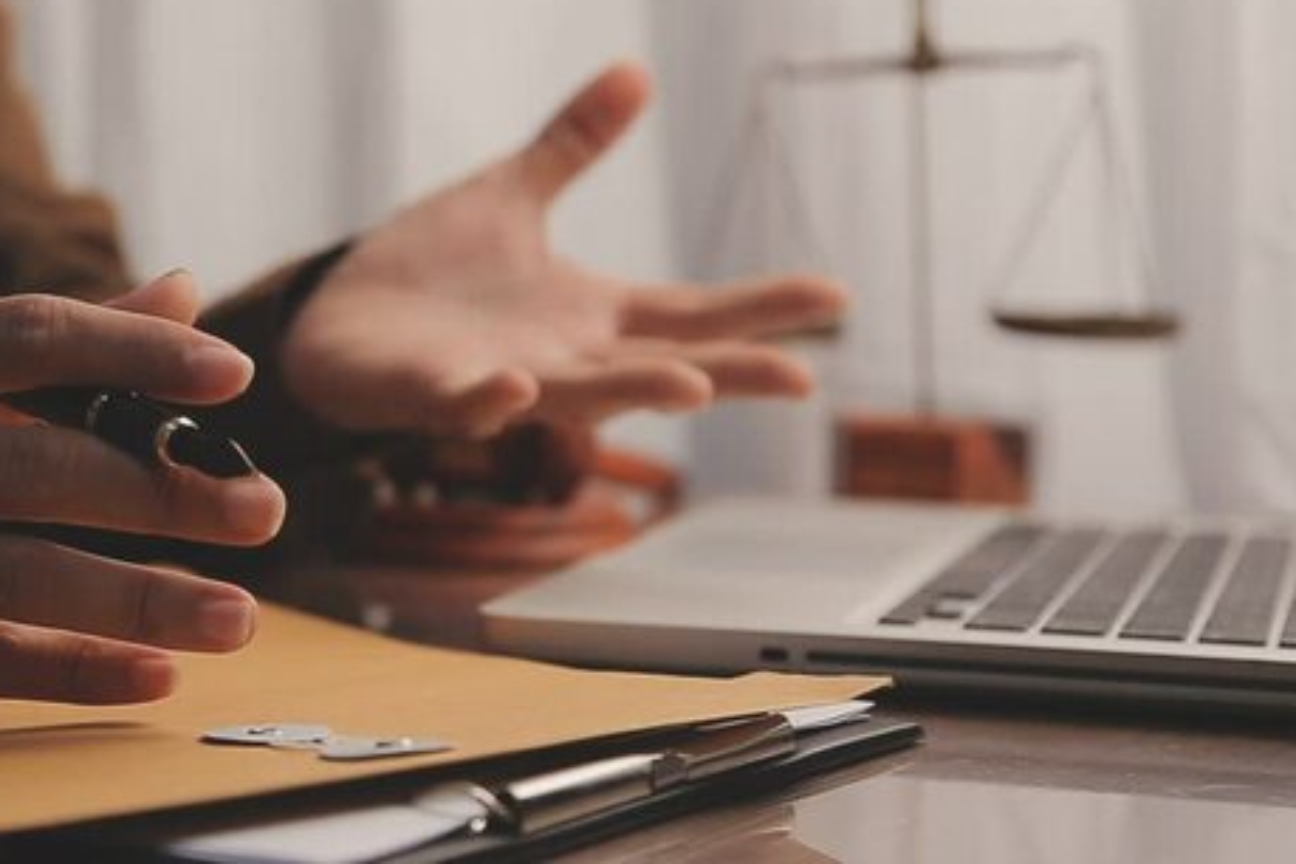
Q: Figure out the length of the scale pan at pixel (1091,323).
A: approximately 0.10 meters
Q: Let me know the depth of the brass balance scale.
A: approximately 2.04 meters
